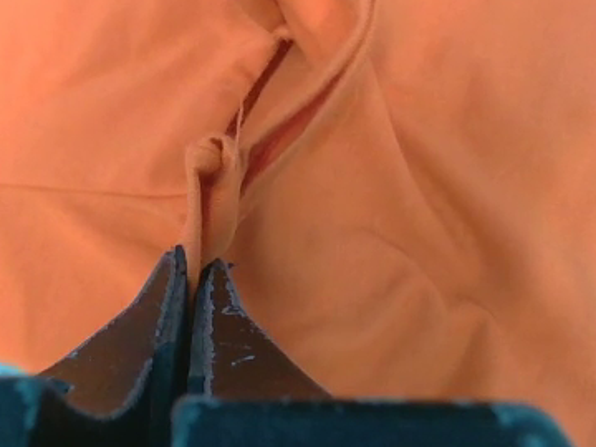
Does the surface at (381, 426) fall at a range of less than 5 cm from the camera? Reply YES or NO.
YES

